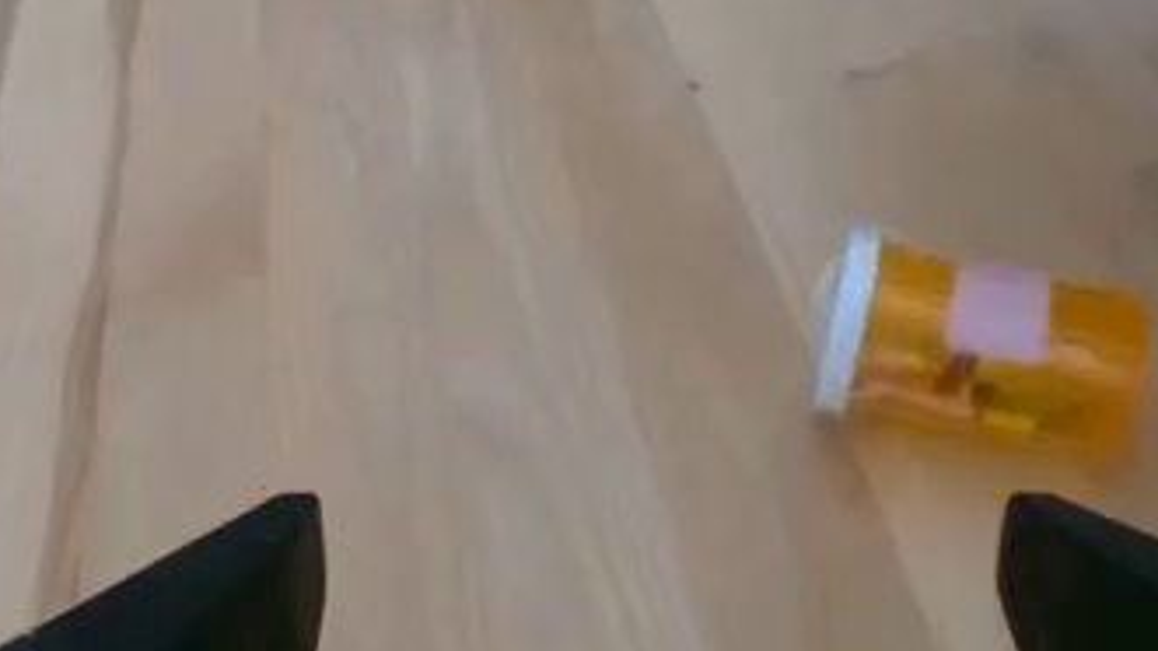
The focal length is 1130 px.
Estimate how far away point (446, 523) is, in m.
0.270
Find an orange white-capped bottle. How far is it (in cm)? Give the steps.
Location: (991, 351)
Edges: (822, 317), (1147, 368)
Span in pixels = √((1147 - 822)² + (368 - 317)²) = 329 px
True span ≈ 7.0 cm
Distance = focal length × true span / span in pixels = 1130 × 7.0 / 329 = 24.0 cm
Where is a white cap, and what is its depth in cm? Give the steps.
Location: (844, 288)
Edges: (820, 411), (861, 230)
Span in pixels = √((861 - 820)² + (411 - 230)²) = 186 px
True span ≈ 4.4 cm
Distance = focal length × true span / span in pixels = 1130 × 4.4 / 186 = 26.7 cm
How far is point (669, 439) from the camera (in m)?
0.279
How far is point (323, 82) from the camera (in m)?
0.386
